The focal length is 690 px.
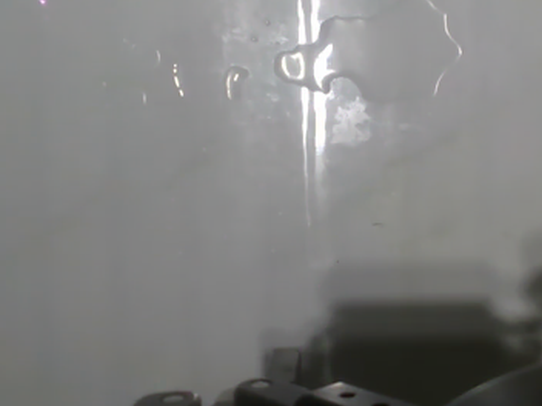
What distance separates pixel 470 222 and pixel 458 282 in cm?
3.8

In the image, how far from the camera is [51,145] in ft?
1.438

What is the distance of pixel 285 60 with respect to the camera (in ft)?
1.394

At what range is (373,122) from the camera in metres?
0.423

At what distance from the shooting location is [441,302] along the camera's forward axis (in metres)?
0.427

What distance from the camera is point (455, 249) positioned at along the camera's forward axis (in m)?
0.424

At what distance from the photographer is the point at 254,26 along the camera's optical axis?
1.394 ft

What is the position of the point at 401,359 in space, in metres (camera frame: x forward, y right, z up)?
(0.430, 0.081, -0.097)

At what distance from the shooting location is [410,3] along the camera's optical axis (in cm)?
41.7

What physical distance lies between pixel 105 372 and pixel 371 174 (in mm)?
206

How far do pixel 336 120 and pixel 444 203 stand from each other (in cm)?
8.4

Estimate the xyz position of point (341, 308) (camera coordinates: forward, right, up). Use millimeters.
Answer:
(431, 44, -66)

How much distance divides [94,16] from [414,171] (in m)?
0.217

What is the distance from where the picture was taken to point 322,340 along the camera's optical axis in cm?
43.3

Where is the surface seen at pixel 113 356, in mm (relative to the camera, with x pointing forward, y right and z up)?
(443, -97, -95)

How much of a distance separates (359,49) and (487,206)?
12.5 cm

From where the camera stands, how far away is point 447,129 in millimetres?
420

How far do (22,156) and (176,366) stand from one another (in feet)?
0.526
